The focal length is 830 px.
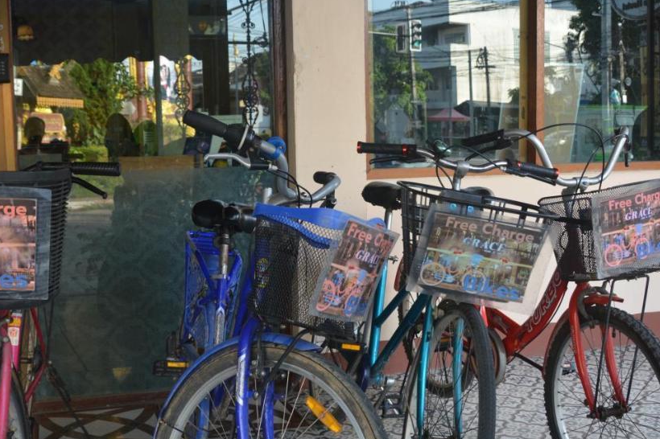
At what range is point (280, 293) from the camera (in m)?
2.19

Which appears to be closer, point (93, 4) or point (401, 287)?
point (401, 287)

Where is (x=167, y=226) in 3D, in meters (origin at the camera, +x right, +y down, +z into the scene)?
(-0.83, 0.03, 4.24)

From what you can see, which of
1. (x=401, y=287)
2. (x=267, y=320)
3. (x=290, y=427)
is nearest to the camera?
(x=267, y=320)

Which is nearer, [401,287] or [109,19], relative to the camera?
[401,287]

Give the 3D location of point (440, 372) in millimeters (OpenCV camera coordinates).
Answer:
(350, 487, 2656)

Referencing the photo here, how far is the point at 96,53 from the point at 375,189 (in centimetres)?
205

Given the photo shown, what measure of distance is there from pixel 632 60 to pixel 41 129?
11.7 ft

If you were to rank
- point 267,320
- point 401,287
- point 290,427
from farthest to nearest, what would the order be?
point 290,427 > point 401,287 > point 267,320

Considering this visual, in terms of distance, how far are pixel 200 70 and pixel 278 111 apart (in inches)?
18.7

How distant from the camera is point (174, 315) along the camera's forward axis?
4.31 meters

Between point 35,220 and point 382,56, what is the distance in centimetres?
298

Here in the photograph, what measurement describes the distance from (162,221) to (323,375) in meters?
2.21

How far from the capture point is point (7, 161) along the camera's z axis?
392cm

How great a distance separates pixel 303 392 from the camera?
7.81 ft

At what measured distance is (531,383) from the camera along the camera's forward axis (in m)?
4.62

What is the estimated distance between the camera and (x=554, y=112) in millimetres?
5220

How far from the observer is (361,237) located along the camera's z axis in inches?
85.2

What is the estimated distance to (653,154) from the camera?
17.7 ft

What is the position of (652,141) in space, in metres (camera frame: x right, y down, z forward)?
(2.01, -0.49, 5.40)

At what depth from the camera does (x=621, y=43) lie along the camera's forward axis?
5334 millimetres

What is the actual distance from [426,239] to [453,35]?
294 cm

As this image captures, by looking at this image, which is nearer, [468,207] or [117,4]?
[468,207]
